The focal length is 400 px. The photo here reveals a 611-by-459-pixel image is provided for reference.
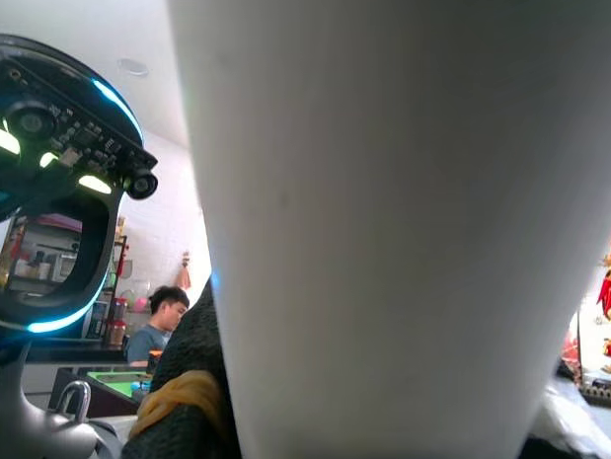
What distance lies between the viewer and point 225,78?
0.170ft

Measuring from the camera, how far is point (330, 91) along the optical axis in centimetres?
4.7

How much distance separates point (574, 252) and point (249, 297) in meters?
0.048

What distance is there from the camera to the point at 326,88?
0.155 ft

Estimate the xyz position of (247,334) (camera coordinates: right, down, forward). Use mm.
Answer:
(-9, 17, 65)

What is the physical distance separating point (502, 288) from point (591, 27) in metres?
0.034

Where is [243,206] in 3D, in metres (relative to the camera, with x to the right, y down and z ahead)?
(-0.009, -0.003, 0.057)

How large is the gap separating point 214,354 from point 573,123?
0.221 feet

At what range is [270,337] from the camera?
0.205 feet

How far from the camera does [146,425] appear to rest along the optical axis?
0.209 ft

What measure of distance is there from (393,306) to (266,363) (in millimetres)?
23

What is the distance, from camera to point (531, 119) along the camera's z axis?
46 mm

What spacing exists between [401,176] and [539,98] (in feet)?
0.060

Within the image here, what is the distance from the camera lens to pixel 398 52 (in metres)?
0.045

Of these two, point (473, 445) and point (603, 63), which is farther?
point (473, 445)

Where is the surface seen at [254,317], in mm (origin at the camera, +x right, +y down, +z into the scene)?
(-8, 14, 63)

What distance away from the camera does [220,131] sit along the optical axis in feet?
0.181

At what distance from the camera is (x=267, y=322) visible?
6.2 centimetres

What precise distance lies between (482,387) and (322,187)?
0.042 metres

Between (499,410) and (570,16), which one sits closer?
(570,16)
